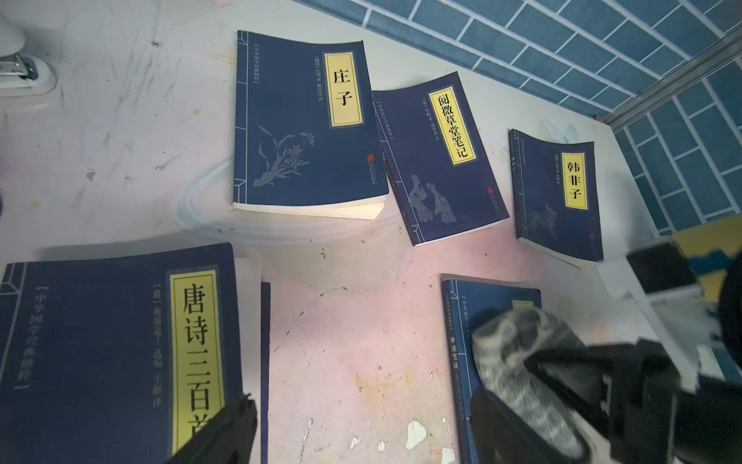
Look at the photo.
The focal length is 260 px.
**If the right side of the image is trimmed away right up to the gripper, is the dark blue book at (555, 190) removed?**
Yes

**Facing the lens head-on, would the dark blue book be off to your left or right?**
Left

